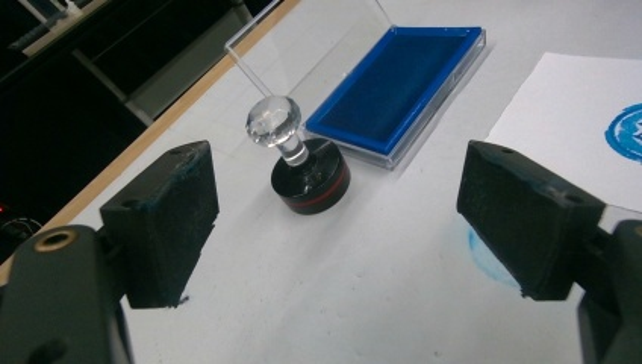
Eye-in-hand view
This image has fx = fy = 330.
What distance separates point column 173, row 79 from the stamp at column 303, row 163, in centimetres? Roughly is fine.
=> 168 centimetres.
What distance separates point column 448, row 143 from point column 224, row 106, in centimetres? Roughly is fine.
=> 26 centimetres.
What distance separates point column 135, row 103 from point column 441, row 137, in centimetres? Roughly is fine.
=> 166 centimetres.
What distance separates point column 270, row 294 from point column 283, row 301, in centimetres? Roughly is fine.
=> 1 centimetre.
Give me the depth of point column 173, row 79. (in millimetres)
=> 1637 millimetres.
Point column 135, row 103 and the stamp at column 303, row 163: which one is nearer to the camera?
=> The stamp at column 303, row 163.
